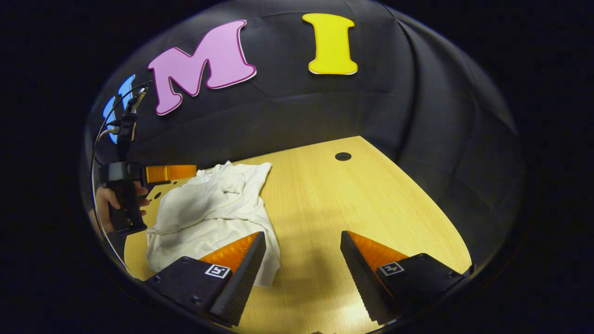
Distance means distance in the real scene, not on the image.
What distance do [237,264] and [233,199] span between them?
309mm

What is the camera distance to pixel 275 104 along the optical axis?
0.424m

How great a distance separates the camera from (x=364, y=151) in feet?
1.582

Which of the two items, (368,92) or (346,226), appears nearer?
(346,226)

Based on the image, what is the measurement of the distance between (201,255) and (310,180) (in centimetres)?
34.5

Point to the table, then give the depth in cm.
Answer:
(334,208), 30.3 cm

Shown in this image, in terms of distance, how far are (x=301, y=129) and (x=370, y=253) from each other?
49.9cm

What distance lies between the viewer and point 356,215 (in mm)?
274

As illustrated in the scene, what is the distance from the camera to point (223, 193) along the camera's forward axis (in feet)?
1.288

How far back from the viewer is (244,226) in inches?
11.14

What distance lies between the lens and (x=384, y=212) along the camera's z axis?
0.858ft

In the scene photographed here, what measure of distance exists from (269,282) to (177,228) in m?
0.301

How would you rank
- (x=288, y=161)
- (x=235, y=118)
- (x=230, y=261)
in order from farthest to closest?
(x=288, y=161) > (x=235, y=118) > (x=230, y=261)

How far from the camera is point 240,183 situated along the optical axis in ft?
1.367

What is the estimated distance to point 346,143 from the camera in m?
0.555

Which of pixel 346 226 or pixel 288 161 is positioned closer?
pixel 346 226

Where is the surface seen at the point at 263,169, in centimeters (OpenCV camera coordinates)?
(-11.1, -0.7, 46.8)

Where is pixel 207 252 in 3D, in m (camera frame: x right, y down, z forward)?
(-0.187, 0.191, 0.221)
